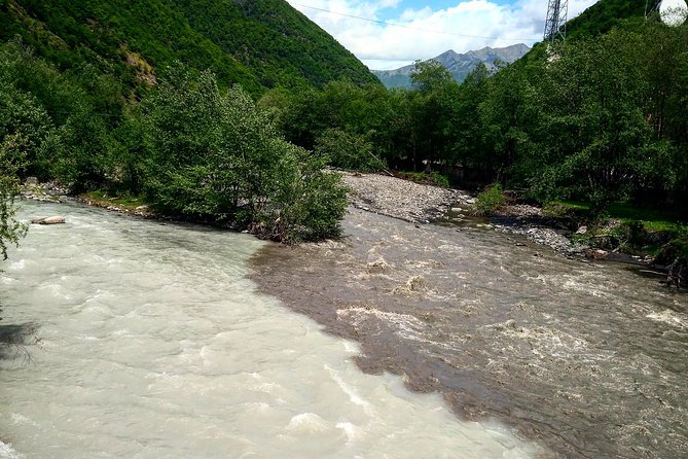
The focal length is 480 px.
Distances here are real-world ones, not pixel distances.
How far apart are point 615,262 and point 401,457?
70.0ft

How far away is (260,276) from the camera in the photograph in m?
19.5

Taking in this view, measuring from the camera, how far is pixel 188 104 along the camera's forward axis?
30.3 metres

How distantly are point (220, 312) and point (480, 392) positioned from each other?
8.26 m

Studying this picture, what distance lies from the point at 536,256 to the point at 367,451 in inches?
784

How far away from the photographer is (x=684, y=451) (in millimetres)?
9805

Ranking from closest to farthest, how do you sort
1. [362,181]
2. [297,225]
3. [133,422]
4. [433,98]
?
1. [133,422]
2. [297,225]
3. [362,181]
4. [433,98]

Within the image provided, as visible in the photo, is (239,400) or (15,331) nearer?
(239,400)

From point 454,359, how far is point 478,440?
3.68 metres

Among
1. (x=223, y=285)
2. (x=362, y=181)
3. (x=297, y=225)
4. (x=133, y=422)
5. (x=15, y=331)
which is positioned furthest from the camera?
(x=362, y=181)

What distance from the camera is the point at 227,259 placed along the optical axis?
69.9 ft

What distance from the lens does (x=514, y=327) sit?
15.7 metres

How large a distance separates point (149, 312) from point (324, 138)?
2168 inches

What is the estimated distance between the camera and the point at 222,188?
2825cm

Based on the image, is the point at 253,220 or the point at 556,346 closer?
the point at 556,346

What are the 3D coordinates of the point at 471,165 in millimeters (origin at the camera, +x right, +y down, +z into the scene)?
(17042, -8590, 63625)

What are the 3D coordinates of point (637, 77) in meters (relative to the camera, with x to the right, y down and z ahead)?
(20.45, -10.58, 33.22)

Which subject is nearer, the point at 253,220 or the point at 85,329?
the point at 85,329

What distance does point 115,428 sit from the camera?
8977 millimetres

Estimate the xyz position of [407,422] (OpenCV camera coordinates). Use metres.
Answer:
(1.35, 4.07, 10.05)

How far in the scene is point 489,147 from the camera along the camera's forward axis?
54938mm

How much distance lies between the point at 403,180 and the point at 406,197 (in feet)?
45.7

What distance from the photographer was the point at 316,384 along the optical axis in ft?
37.0
